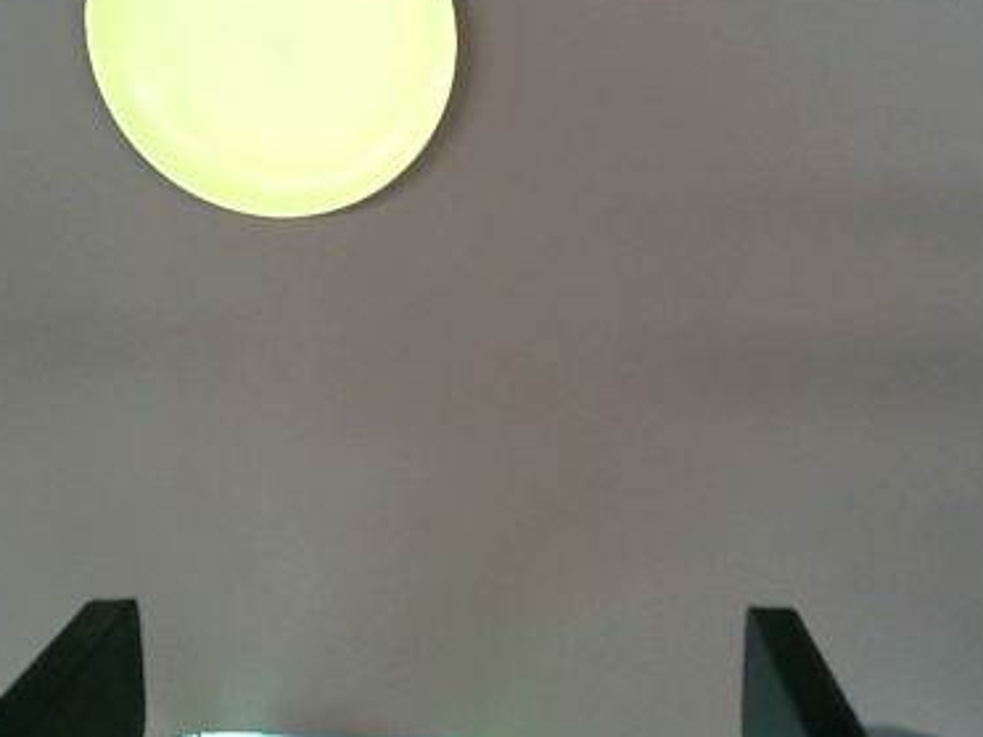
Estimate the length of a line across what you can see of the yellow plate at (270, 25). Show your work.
True size ≈ 18.6 cm
Edges: (88, 30), (455, 30)
Size in pixels = 455 - 88 = 367 px
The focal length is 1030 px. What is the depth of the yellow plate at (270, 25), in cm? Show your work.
Depth = focal length · true size / size in pixels = 1030 · 18.6 / 367 = 52.2 cm
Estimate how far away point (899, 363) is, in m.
0.589
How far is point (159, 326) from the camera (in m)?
0.582
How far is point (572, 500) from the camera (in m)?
0.619
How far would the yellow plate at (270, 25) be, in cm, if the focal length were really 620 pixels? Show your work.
Depth = focal length · true size / size in pixels = 620 · 18.6 / 367 = 31.4 cm
